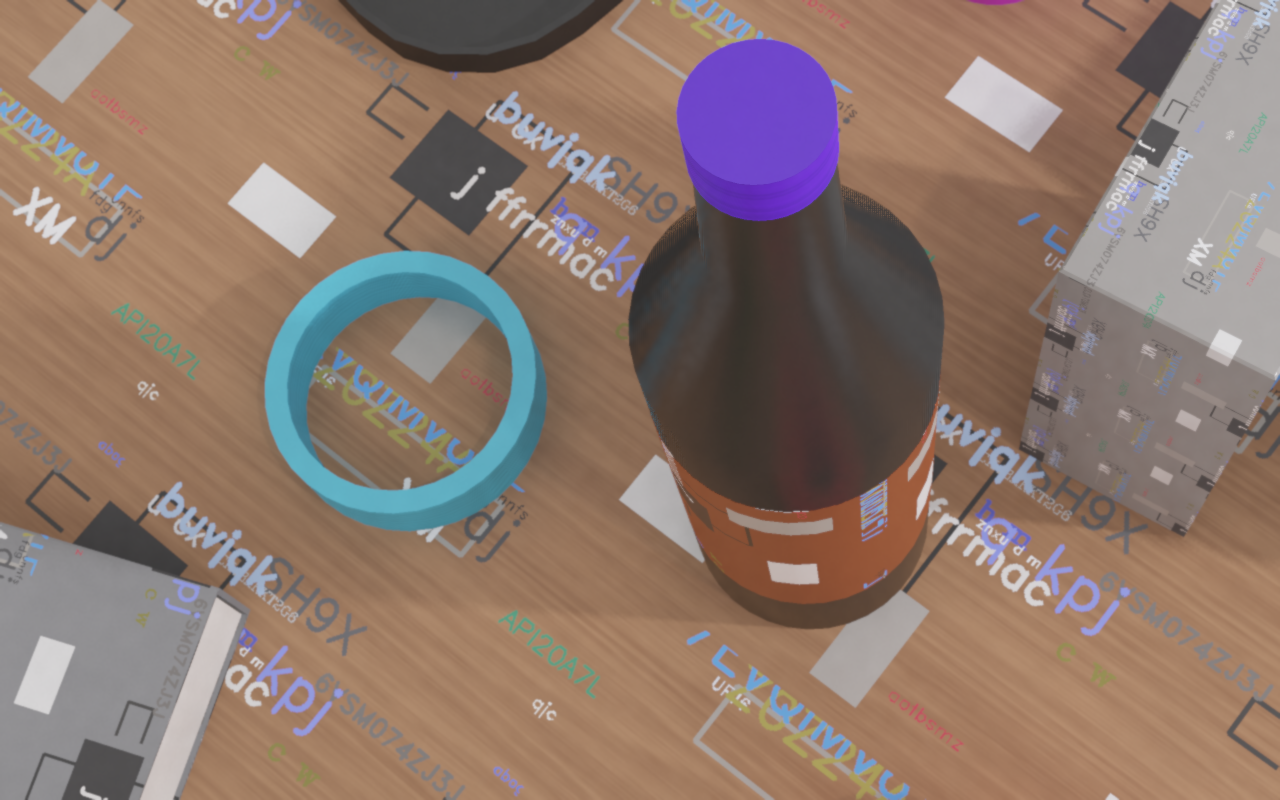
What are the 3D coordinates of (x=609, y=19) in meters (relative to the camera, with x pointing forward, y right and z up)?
(0.726, -0.011, 0.137)

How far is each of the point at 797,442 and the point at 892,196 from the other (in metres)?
0.246

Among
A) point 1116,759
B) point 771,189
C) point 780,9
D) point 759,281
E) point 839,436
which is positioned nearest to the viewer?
point 771,189

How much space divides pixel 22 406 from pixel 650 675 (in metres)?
0.242

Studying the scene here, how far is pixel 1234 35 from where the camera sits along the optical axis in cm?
52.3

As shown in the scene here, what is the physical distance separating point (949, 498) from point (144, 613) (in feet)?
0.857

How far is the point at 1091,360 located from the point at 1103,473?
91 mm

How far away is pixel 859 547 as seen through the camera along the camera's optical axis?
0.559 meters

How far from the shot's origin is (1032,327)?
0.673 metres

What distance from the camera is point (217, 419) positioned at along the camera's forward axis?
696 mm

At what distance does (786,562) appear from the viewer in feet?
1.845

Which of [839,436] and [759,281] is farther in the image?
[839,436]

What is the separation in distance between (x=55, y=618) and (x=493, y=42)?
25.2 centimetres

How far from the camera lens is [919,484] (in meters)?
0.553

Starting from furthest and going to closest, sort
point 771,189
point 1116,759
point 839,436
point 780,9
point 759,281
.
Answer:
point 780,9 > point 1116,759 > point 839,436 > point 759,281 > point 771,189

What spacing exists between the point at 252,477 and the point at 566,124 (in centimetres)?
16.5

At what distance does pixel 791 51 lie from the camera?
0.380m

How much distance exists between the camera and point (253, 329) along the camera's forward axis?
0.705 metres

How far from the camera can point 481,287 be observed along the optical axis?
2.211ft

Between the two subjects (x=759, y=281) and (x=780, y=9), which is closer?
(x=759, y=281)

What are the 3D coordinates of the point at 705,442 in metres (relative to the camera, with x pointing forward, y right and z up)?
(0.475, 0.015, -0.010)

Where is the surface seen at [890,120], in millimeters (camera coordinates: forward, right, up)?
(702, 87, 97)

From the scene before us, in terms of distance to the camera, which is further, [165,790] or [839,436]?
[165,790]
